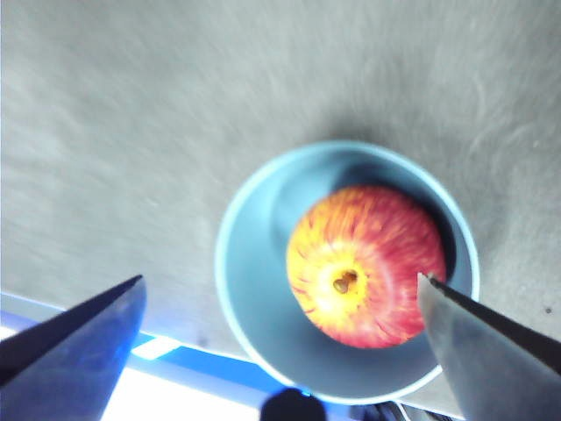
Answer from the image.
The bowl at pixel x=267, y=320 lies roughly 89 mm from the fingertips.
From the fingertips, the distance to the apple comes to 44 mm.
